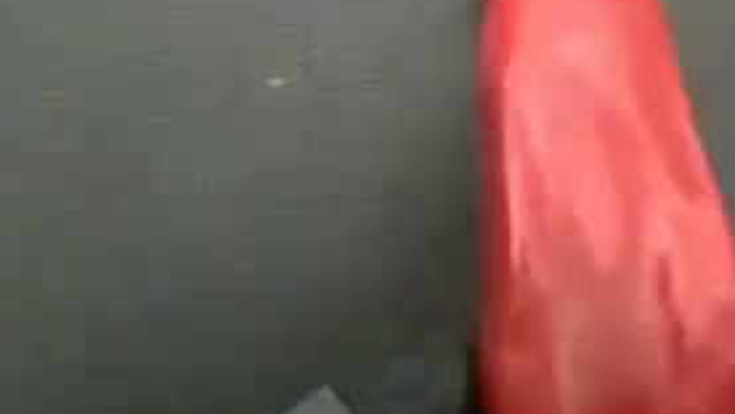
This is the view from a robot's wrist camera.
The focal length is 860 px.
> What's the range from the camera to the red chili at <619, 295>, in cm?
~8.7 cm.
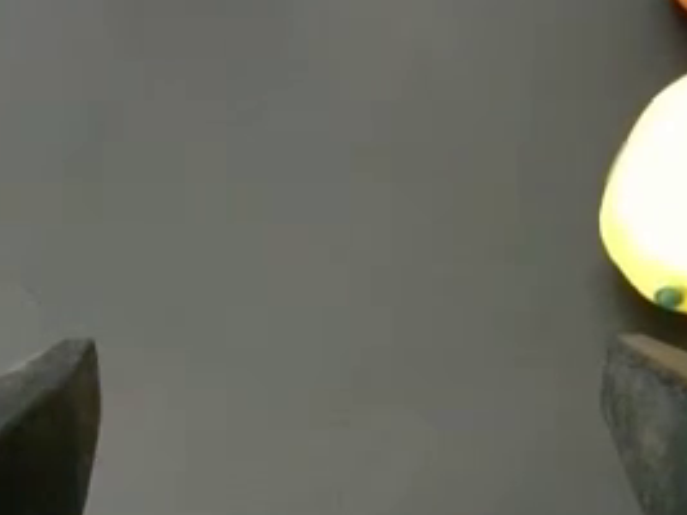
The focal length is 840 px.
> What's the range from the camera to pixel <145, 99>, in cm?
~28.9 cm.
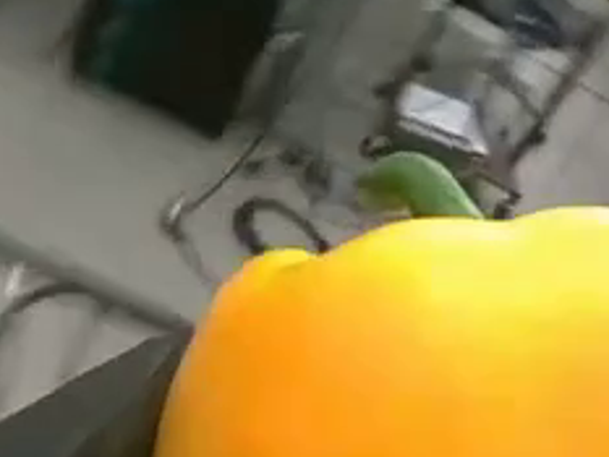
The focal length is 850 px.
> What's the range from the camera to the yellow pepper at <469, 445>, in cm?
~7.1 cm.
